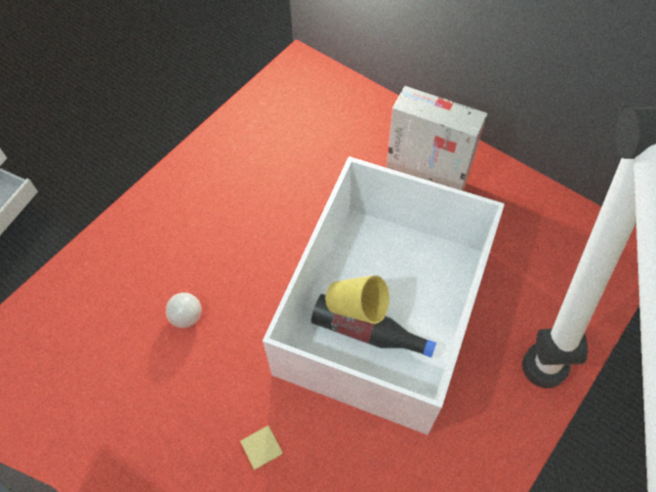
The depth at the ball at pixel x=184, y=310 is 1193 mm.
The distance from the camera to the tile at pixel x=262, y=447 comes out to 1124 mm.
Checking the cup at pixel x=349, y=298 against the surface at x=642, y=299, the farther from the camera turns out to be the cup at pixel x=349, y=298.
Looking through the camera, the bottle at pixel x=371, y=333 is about 1174 mm away.
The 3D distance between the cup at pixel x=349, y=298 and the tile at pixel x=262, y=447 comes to 303 mm.
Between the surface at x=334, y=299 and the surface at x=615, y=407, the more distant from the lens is the surface at x=615, y=407.
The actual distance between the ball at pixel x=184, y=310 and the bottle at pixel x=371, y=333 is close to 348 mm.
